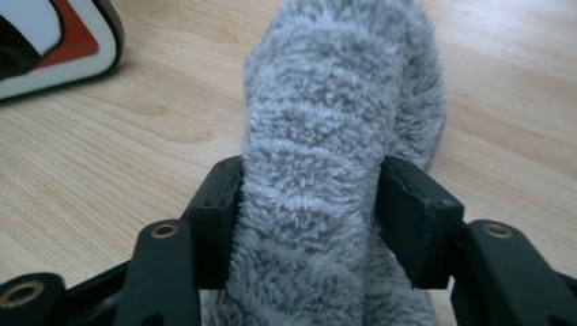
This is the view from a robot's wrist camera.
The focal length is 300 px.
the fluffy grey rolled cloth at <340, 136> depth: 0.07 metres
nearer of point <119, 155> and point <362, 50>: point <362, 50>
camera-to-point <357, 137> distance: 0.07 metres
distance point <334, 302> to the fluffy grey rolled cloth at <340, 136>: 0.04 metres
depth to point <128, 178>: 0.15 metres
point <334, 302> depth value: 0.07 metres
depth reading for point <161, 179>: 0.15 metres
